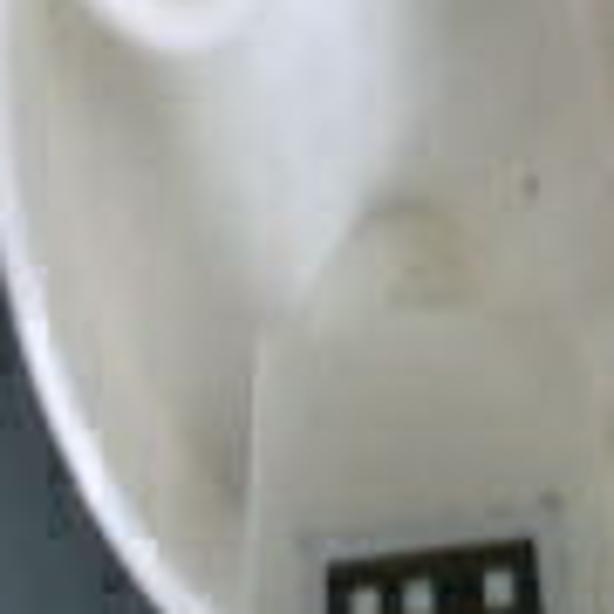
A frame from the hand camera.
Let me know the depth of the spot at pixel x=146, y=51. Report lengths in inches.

5.6

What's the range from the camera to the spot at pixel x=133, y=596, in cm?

16.8

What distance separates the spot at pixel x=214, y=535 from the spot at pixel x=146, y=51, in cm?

3.7

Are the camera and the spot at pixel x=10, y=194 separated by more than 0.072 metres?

Yes

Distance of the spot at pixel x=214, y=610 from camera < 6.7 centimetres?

No

